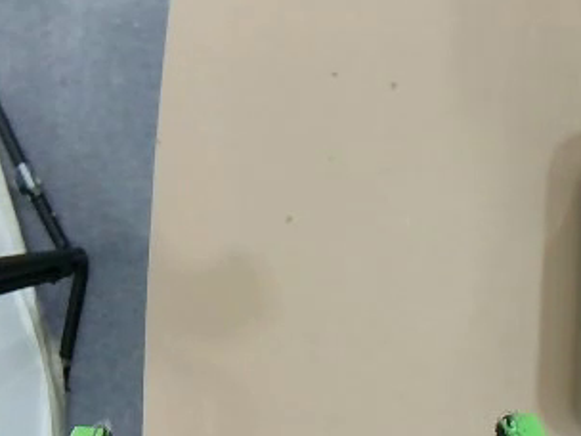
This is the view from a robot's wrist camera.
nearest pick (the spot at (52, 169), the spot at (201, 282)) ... the spot at (201, 282)
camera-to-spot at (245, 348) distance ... 385 millimetres
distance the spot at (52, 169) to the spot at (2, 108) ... 172 millimetres
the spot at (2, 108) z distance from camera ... 1341 millimetres
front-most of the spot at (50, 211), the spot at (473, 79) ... the spot at (473, 79)
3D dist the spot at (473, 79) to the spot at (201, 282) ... 196 millimetres
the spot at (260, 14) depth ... 389 millimetres
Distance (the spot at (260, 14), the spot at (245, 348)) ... 191 millimetres
